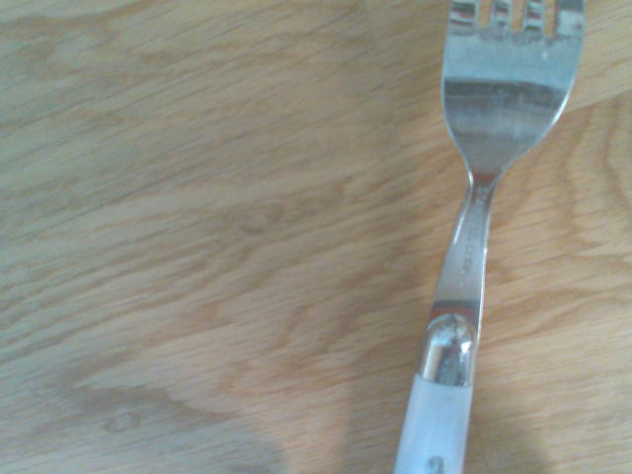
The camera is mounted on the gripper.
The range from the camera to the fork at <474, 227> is 13.0 cm.
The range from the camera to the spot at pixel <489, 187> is 12.8 cm.
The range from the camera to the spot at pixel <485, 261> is 13.2 cm.
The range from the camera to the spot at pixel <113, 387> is 15.1 cm.
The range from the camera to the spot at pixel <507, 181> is 14.4 cm.
